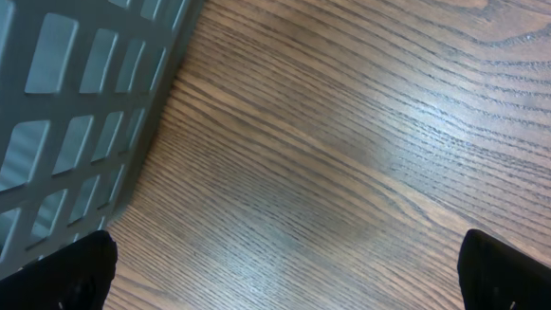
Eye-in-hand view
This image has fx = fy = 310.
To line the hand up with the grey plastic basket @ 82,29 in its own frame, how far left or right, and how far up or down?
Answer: It's 6.9 cm left and 6.0 cm up in the gripper's frame.
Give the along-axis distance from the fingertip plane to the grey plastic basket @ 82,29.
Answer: That'd be 4.4 cm.
